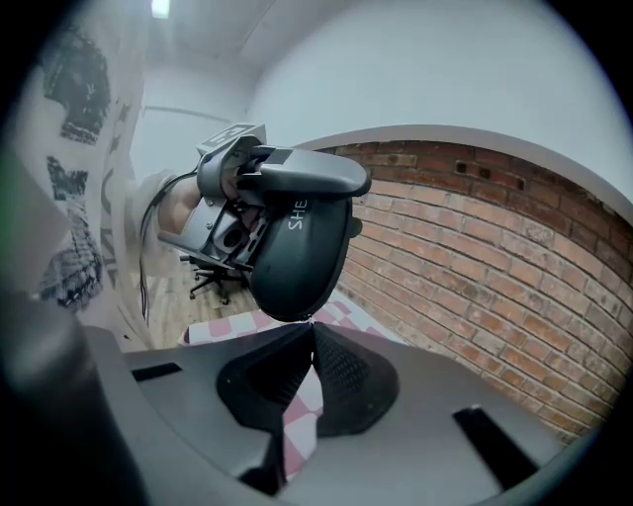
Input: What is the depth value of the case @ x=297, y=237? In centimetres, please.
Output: 11.7 centimetres or so.
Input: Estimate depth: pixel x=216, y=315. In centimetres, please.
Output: Pixel x=216, y=315 sits about 138.4 centimetres away.
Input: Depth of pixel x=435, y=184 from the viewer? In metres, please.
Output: About 0.391 metres from the camera.
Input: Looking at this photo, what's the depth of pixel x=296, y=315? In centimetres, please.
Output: Roughly 11.6 centimetres from the viewpoint.
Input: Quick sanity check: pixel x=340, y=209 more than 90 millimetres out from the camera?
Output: yes
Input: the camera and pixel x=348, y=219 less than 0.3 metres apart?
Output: yes
